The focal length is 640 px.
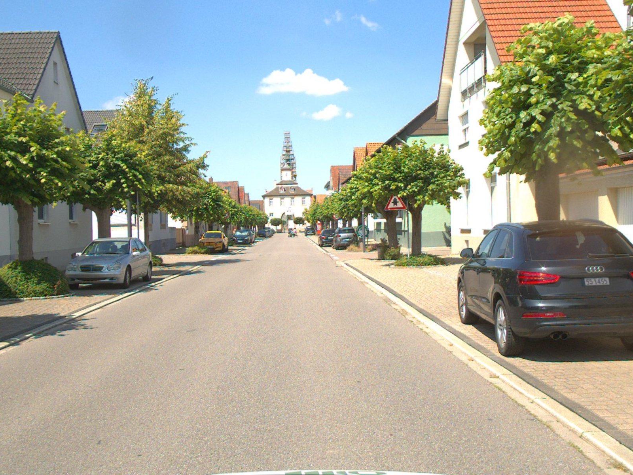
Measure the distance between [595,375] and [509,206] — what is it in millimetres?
16959

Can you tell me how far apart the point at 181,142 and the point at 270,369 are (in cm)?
2396

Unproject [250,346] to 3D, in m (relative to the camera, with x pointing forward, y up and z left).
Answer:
(8.52, -1.39, 0.88)

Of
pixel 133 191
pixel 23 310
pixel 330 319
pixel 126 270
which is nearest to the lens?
pixel 330 319

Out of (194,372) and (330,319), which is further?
(330,319)

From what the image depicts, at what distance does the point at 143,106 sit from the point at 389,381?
82.9ft

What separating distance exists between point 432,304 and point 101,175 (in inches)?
546

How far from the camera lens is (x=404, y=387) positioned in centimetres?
639

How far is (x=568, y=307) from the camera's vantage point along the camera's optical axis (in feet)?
23.6

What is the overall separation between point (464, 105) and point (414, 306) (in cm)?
1780

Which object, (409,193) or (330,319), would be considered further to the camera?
(409,193)

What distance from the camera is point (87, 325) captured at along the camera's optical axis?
11204mm

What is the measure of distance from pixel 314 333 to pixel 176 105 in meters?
23.2

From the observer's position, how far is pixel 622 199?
16.3 meters

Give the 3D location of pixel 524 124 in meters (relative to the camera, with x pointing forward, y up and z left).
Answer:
(10.94, 1.82, -3.54)

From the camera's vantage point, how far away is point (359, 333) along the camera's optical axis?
381 inches

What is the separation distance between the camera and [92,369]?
7469 mm

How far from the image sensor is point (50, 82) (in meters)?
26.1

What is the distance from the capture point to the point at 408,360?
25.5 ft

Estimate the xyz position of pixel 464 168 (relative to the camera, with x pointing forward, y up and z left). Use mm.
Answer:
(29260, 2981, -6746)

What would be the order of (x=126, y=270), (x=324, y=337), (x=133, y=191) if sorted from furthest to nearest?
(x=133, y=191) → (x=126, y=270) → (x=324, y=337)

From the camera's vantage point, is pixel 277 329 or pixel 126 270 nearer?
pixel 277 329

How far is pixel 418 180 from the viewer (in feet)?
76.3
